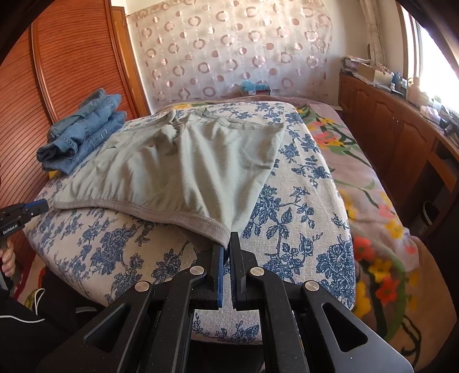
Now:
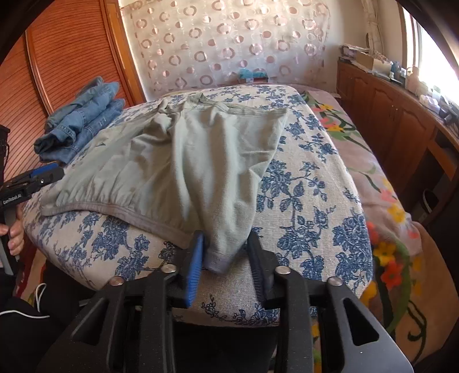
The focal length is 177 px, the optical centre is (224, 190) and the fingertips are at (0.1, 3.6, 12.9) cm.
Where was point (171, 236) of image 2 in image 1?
[164, 257]
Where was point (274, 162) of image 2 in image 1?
[265, 187]
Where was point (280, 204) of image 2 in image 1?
[267, 231]
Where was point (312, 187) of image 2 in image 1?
[300, 214]
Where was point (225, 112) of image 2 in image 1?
[226, 127]
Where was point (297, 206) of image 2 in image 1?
[284, 233]
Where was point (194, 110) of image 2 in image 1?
[198, 122]
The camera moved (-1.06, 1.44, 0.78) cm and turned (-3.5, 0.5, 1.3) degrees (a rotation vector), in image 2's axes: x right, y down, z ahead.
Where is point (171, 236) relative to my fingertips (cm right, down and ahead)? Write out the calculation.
Match in image 1: (164, 257)
Lens distortion: too large to triangulate
Depth ≈ 14.4 cm
Right of the camera ≈ -4.5 cm
Down from the camera ≈ 4.0 cm
From the fingertips = (right, down, depth) − fingertips = (-4.5, 4.0, 14.4) − (0.1, 3.6, 12.9) = (-4.6, 0.4, 1.5) cm
Would closing now pinch that exact spot? maybe
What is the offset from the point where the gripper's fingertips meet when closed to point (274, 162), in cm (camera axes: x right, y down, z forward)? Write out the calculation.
Match in image 1: (265, 187)
Lens distortion: too large to triangulate
Depth ≈ 18.7 cm
Right of the camera = (x − centre x) × depth / focal length = (274 − 224) × 18.7 / 177 = 5.3 cm
Down from the camera = (y − centre y) × depth / focal length = (162 − 190) × 18.7 / 177 = -3.0 cm
From the fingertips = (right, down, depth) − fingertips = (5.3, -3.0, 18.7) − (0.1, 3.6, 12.9) = (5.2, -6.6, 5.8) cm
Would closing now pinch that exact spot? no
